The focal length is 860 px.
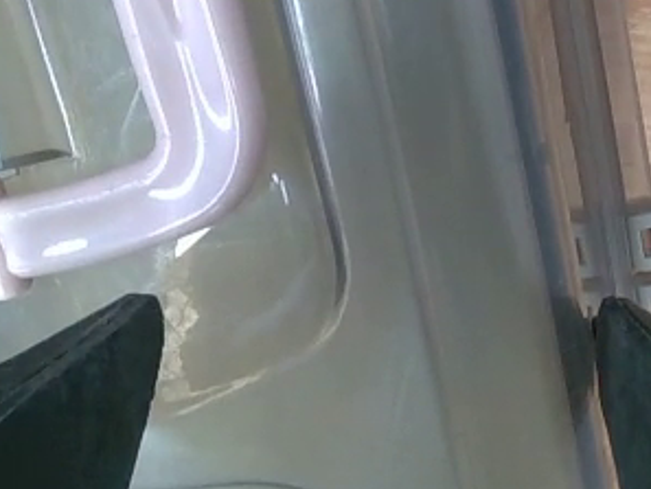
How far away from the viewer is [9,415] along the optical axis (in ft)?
0.322

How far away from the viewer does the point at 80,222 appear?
0.147 m

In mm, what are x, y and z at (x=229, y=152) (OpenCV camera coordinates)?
(-15, -15, 137)

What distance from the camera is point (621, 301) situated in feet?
0.450

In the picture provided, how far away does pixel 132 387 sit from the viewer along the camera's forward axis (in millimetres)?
140

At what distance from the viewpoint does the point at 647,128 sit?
12.59 inches

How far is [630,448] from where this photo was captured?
125mm

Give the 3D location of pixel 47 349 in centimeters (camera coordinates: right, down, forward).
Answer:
(-3.7, 1.4, 11.9)

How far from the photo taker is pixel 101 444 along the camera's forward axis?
12.6cm

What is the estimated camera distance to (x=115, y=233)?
0.146 meters

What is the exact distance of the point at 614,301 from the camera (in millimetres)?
138
